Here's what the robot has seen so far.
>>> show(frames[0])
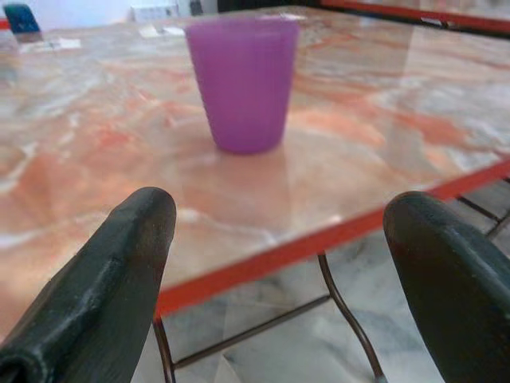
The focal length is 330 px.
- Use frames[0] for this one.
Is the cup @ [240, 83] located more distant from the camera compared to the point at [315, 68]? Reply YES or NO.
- NO
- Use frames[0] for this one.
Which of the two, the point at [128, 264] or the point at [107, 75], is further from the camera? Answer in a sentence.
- The point at [107, 75] is deeper.
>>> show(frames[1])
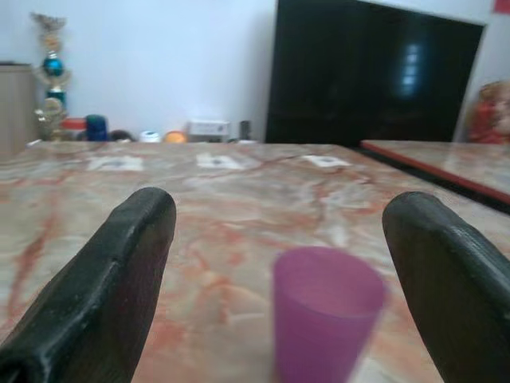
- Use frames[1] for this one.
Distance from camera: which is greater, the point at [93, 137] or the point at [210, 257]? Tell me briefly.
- the point at [93, 137]
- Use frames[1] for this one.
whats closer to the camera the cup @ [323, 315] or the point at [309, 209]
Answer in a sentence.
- Pretty sure it's the cup @ [323, 315].
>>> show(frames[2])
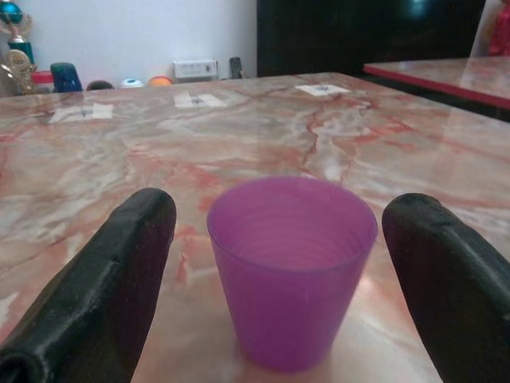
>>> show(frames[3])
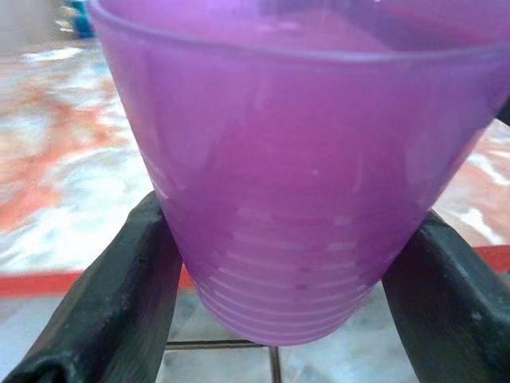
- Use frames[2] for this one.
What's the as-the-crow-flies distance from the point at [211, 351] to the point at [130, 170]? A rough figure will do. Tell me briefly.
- Approximately 257 millimeters.
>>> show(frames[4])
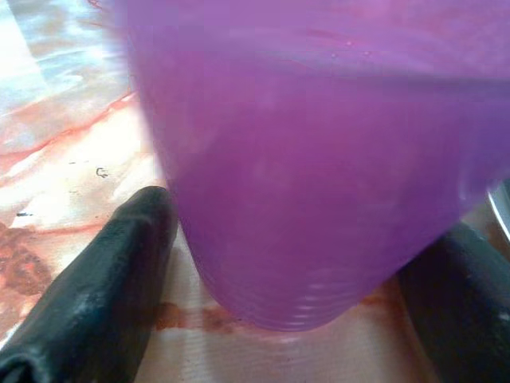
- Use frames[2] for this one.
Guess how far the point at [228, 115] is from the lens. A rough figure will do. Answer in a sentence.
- It's 563 millimeters away.
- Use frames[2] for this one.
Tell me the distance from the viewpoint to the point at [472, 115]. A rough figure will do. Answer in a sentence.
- That's 562 millimeters.
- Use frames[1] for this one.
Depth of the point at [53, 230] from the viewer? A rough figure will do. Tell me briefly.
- 389 millimeters from the camera.
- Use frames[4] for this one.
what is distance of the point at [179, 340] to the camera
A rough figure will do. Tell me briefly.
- Depth: 88 millimeters.
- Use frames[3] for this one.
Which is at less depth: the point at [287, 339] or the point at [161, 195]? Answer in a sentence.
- The point at [161, 195] is in front.
